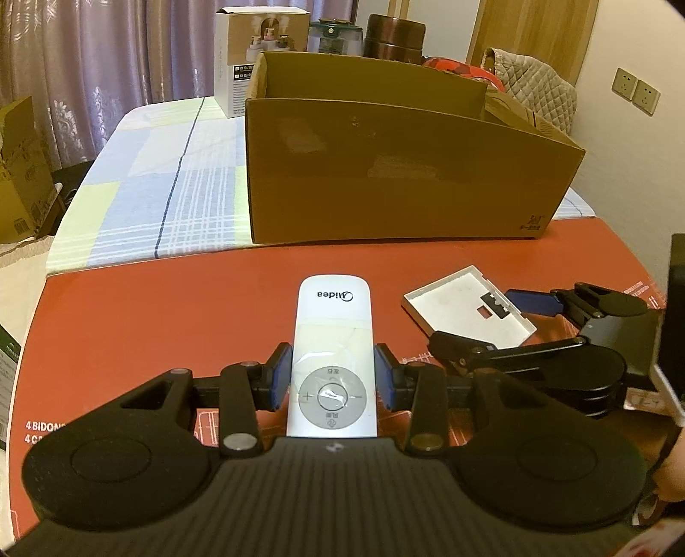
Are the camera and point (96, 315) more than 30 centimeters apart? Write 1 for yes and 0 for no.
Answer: 0
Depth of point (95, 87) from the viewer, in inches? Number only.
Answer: 36.4
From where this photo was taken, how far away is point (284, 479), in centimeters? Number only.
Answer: 4.9
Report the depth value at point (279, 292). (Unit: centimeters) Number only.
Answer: 24.3
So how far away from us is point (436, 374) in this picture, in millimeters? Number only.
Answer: 95
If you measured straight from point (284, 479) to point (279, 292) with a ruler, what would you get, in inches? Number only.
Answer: 7.8
